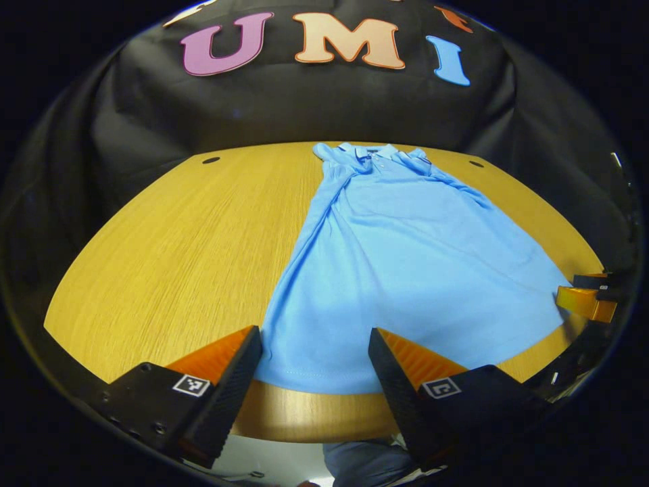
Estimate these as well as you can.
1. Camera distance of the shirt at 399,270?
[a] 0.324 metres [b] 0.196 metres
b
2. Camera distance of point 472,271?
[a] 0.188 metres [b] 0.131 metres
a
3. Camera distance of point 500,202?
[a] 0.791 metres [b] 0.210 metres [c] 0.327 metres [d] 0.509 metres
c
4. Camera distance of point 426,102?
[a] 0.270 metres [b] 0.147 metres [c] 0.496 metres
c
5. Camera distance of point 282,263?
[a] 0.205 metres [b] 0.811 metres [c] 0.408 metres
a
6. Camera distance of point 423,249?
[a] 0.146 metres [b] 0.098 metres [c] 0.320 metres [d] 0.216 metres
d
